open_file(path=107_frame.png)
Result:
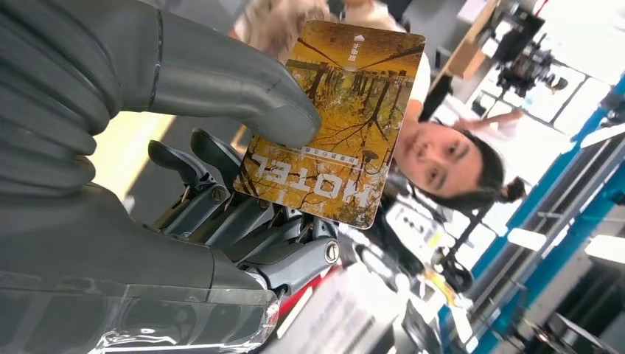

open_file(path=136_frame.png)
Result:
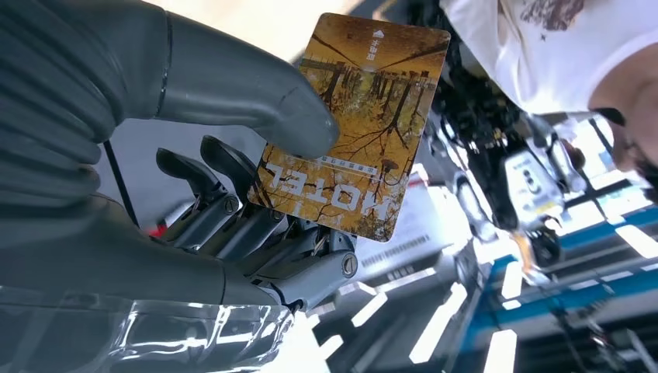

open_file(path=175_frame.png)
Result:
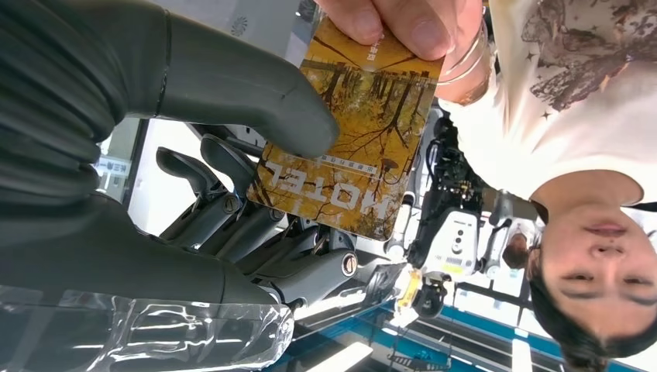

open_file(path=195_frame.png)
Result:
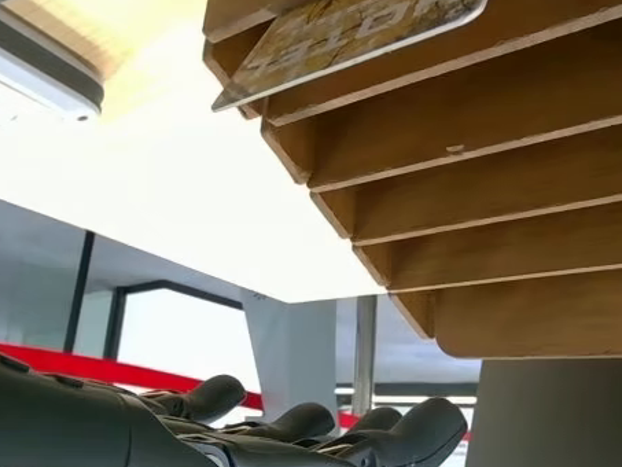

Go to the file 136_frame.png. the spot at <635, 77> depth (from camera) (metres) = 0.6
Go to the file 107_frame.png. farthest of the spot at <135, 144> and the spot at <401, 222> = spot at <401, 222>
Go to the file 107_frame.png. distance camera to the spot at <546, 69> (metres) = 3.3
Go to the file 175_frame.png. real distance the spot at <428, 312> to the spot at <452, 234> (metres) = 0.5
